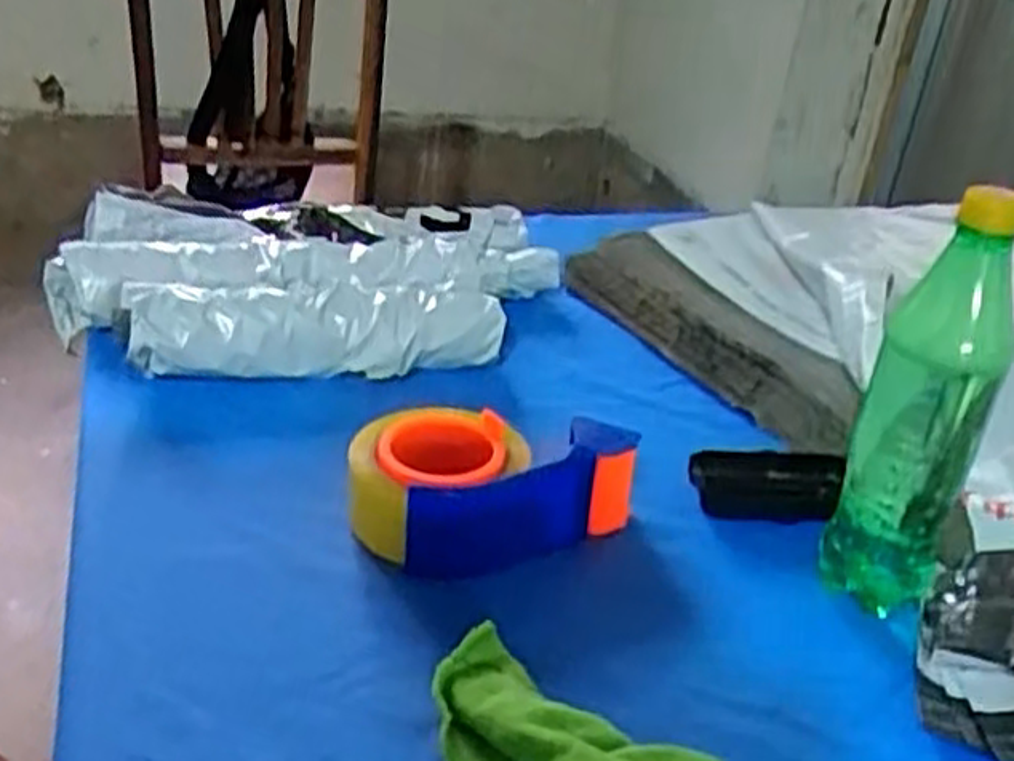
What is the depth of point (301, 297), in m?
0.78
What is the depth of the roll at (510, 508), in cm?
60.8
